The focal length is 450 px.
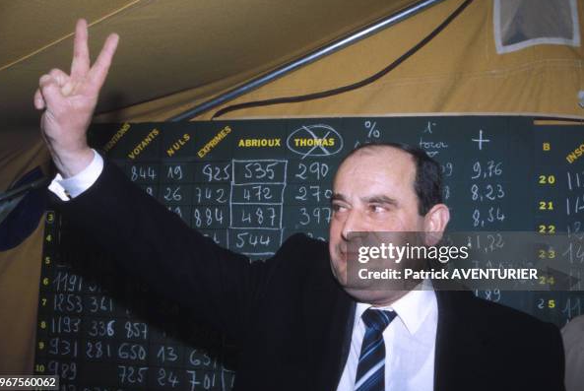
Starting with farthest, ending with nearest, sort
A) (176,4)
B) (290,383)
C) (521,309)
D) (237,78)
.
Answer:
(237,78), (521,309), (176,4), (290,383)

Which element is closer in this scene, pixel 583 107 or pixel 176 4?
pixel 176 4

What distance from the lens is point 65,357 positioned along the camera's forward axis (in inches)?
88.1

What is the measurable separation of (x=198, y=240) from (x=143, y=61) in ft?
3.38

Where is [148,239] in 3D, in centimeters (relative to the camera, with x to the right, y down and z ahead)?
(-37, 11, 118)

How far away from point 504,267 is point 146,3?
181 centimetres

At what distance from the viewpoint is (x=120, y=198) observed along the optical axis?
1.11 metres

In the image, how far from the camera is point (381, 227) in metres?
1.31

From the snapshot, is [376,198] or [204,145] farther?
[204,145]

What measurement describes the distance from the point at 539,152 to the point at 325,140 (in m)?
0.99

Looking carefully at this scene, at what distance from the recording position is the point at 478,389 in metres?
1.12

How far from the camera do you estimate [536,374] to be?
119 cm

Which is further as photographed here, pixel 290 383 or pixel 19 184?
pixel 19 184

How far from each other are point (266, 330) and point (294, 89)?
148 cm

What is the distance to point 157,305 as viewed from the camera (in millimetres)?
2233

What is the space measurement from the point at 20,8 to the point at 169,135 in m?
1.06

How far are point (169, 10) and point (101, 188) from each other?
2.74 ft

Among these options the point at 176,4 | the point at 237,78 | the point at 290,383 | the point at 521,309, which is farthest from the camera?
the point at 237,78

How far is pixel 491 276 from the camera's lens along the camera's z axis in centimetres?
206

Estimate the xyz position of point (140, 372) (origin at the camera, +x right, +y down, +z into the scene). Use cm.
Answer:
(-73, 85, 218)

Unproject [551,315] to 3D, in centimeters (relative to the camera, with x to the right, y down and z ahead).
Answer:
(113, 52, 198)

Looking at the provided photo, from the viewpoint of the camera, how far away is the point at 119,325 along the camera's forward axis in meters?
2.24

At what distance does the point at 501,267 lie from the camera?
2.05 meters
